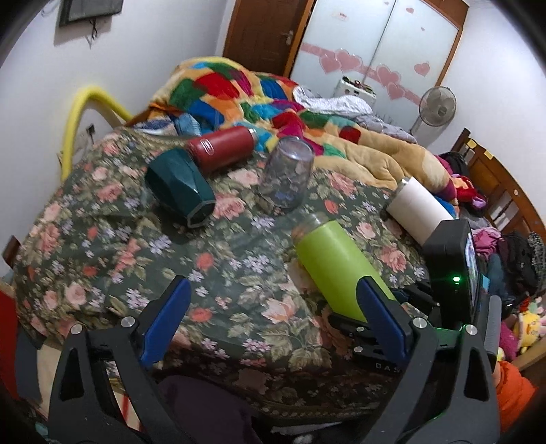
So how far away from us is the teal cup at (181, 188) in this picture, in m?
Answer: 0.217 meters.
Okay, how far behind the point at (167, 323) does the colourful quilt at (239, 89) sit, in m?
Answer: 0.606 meters.
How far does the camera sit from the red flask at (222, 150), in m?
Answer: 0.295 meters.
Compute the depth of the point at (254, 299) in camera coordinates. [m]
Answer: 0.215 meters.
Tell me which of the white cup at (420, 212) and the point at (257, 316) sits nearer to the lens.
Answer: The point at (257, 316).
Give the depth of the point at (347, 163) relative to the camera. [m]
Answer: 0.588 meters.
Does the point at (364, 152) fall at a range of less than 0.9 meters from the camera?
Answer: Yes.
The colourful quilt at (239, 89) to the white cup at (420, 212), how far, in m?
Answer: 0.734 meters.
